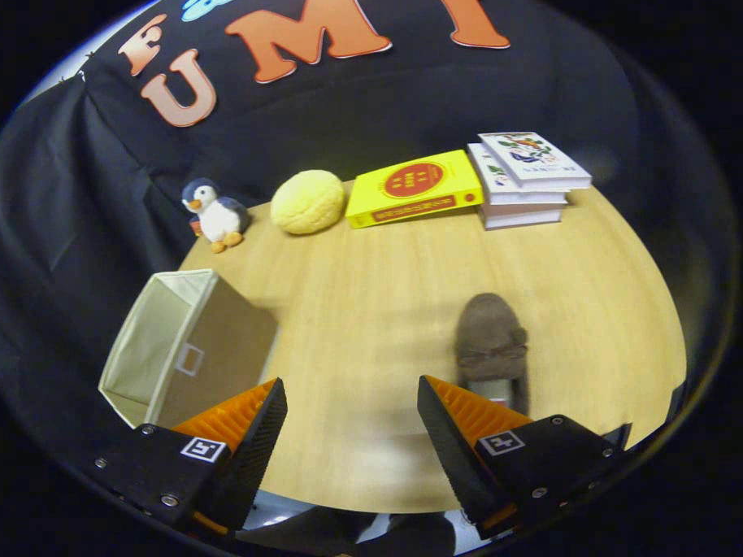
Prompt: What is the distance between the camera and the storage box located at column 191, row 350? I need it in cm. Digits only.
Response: 26.7

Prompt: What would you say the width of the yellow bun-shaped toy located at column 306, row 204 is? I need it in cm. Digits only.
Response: 15.4

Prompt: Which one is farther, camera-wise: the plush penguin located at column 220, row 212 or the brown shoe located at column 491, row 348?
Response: plush penguin

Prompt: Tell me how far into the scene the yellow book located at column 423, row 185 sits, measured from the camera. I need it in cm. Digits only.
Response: 46.8

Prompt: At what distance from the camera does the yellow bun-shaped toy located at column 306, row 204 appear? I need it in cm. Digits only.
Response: 51.2

